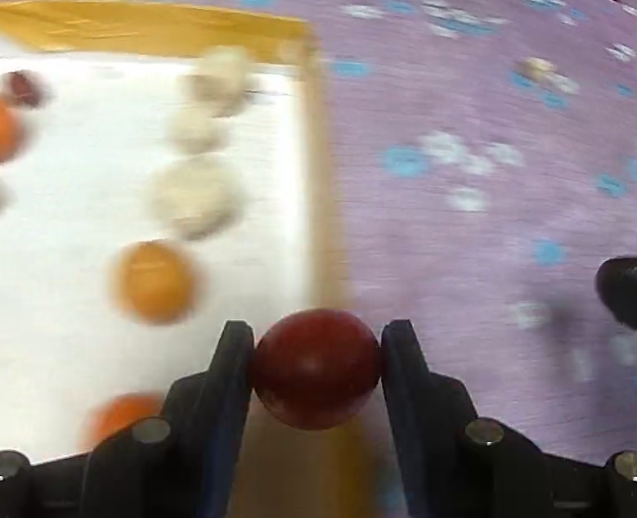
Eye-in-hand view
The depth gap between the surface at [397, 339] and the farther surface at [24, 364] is 5.9 centimeters.
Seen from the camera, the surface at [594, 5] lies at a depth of 51.5 centimeters.
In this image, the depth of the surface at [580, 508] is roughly 6.5 centimeters.
